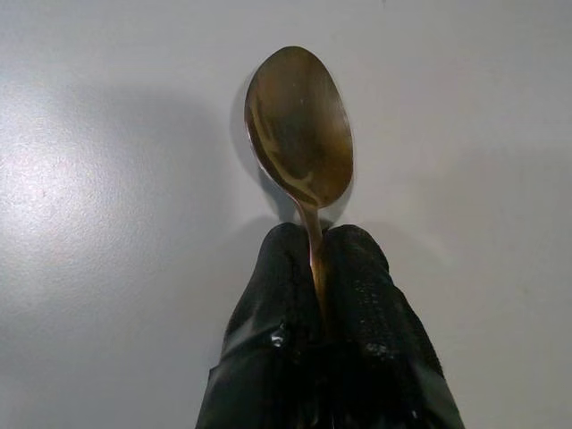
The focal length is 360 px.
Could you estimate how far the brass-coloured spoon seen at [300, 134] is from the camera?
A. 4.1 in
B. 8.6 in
A
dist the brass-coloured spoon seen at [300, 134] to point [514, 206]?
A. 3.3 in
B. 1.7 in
A
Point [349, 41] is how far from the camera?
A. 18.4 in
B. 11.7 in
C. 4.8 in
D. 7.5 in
C
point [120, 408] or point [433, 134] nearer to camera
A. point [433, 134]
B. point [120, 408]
B
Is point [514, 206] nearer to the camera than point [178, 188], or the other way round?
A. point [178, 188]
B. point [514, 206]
A
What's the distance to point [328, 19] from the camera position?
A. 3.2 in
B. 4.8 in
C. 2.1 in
B
